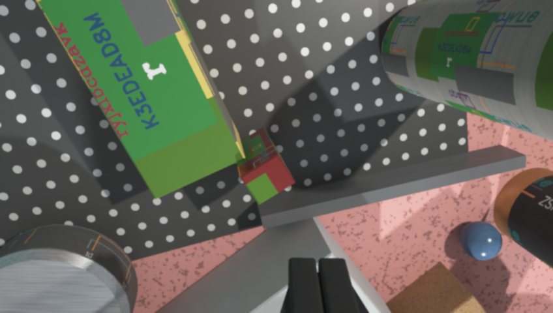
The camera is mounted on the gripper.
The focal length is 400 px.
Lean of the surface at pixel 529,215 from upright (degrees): 0°
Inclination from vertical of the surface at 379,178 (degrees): 0°
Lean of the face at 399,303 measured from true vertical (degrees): 0°
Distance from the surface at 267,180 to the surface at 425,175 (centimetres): 10.9 cm
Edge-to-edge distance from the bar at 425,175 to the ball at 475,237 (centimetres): 4.1 cm
